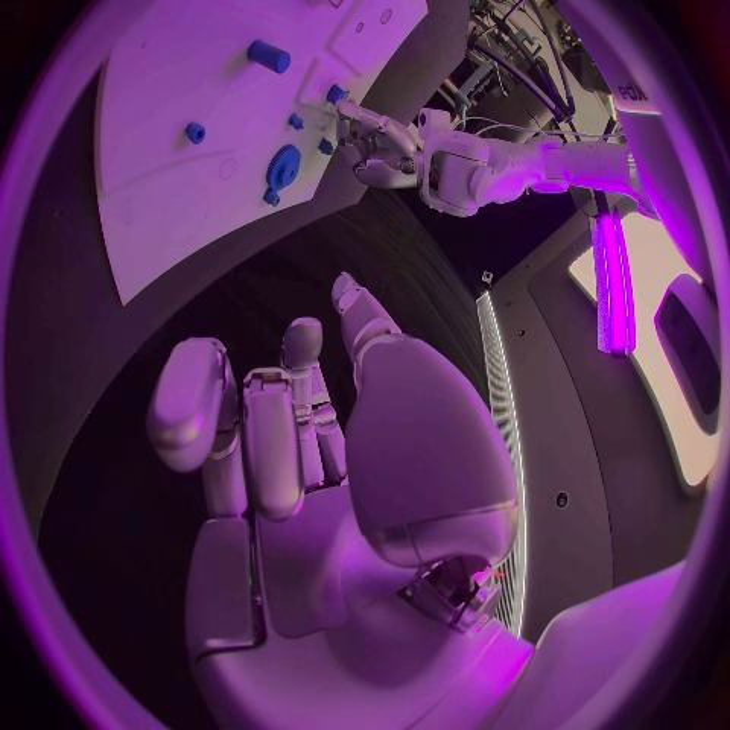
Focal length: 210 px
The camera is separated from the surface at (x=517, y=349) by 65.6 in.
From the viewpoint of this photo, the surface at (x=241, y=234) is 10.8 in away.
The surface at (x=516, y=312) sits 75.5 in from the camera.
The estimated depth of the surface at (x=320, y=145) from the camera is 10.5 in.
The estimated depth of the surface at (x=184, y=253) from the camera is 7.1 in.
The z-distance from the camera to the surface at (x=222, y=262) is 10.8 in.
